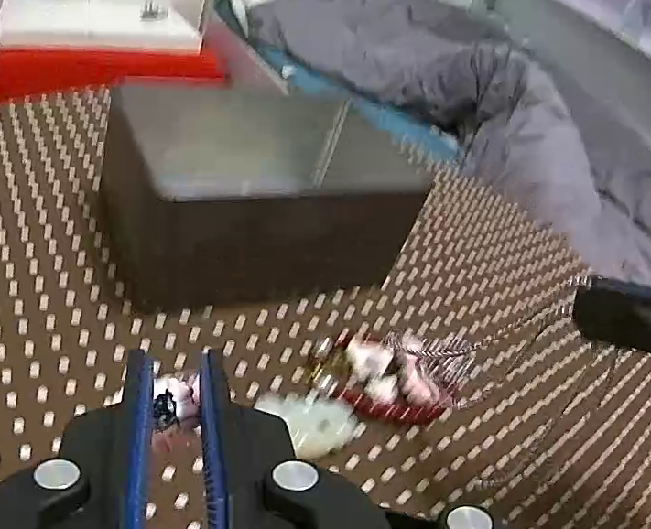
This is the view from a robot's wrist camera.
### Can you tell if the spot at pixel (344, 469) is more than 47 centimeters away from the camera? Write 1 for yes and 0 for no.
0

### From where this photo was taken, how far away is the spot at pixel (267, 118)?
27.4 centimeters

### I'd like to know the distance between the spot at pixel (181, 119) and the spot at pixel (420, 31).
144.3 centimeters

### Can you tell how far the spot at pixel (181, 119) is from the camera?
24.6 centimeters

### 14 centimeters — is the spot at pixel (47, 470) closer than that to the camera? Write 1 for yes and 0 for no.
1

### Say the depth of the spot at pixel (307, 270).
27.1 centimeters

